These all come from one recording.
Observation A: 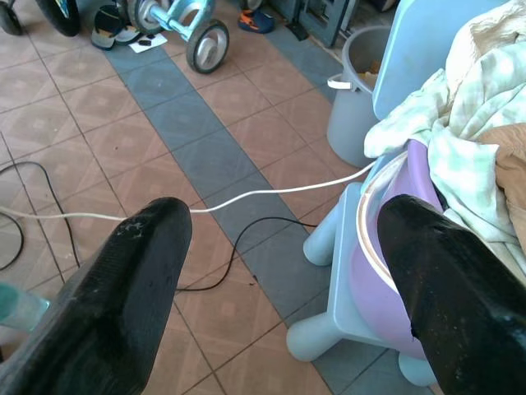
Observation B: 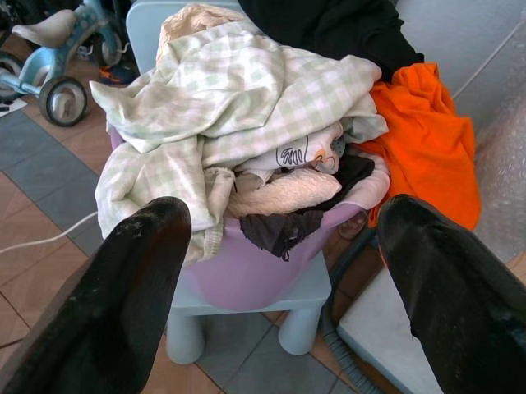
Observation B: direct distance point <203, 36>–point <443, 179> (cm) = 34.9
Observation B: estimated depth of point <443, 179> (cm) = 33.1
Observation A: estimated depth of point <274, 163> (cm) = 102.0
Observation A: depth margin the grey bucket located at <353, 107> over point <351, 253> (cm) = 31.6
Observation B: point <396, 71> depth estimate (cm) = 39.7
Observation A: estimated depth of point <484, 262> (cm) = 6.2
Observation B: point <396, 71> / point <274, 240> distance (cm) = 25.9
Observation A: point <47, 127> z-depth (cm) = 99.4
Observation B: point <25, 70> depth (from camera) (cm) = 116.2
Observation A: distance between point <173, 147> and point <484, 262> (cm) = 101.5
